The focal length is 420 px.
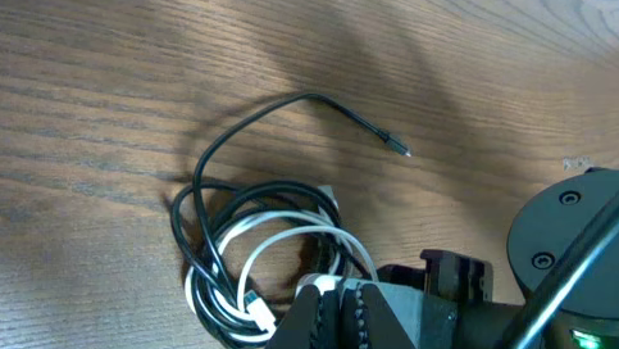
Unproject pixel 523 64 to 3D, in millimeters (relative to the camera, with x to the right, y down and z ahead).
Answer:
(255, -130, 472)

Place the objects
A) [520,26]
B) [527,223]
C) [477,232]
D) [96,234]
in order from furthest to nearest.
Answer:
[520,26] > [477,232] > [96,234] > [527,223]

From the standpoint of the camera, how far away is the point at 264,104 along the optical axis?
29.2 cm

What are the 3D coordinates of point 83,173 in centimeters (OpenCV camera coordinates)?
(-12.1, -0.1, 23.3)

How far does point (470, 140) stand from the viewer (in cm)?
40.8

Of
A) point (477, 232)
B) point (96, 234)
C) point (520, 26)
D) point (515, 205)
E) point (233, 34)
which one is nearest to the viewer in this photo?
point (96, 234)

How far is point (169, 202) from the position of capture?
0.26 meters

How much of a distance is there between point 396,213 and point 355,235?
0.05m

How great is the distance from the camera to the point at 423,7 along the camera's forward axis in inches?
15.20

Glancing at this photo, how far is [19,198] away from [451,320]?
22.1cm

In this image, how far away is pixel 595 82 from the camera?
57.1 cm

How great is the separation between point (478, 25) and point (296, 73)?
244 millimetres

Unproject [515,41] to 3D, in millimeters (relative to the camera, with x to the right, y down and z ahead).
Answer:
(243, -156, 466)

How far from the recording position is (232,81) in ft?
0.92

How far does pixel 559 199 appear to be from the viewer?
0.14 m

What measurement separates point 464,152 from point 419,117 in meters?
0.07

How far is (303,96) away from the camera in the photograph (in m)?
0.31

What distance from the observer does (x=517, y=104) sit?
45.7 cm

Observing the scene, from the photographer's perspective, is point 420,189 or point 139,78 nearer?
point 139,78

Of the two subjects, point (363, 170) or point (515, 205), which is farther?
point (515, 205)

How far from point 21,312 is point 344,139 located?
0.729 ft

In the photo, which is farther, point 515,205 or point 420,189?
point 515,205

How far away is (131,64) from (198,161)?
2.66 inches
